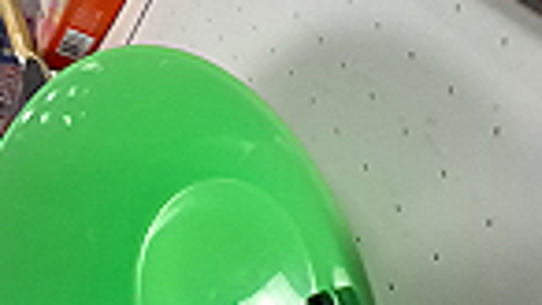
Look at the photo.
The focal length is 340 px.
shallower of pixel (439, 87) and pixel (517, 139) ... Pixel (517, 139).
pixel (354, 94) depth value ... 17.0 centimetres.
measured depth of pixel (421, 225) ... 14.0 centimetres.
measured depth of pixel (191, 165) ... 17.6 centimetres.
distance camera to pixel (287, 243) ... 15.0 centimetres.
